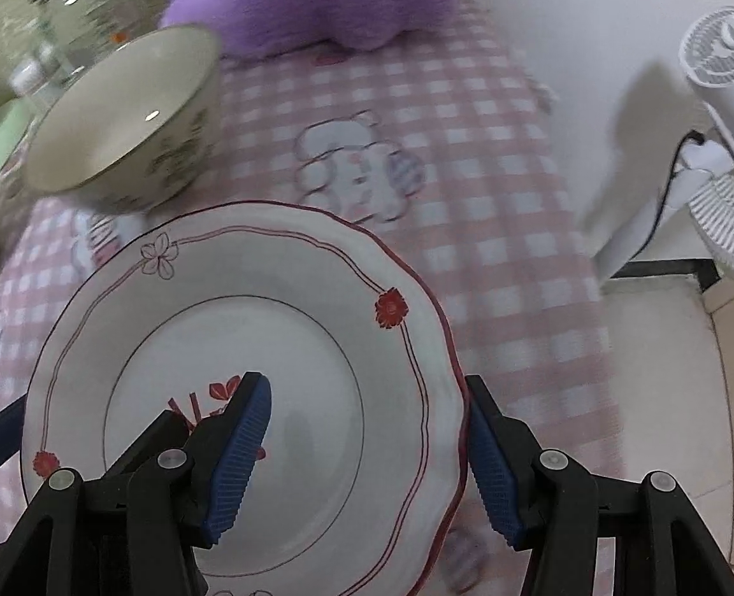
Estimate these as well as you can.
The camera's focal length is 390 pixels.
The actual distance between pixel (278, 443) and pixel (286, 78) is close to 22.7 centimeters.
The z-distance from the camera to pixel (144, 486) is 6.5 centimeters.
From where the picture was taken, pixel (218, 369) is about 14.8 centimeters away.
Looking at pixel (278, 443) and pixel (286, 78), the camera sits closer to pixel (278, 443).
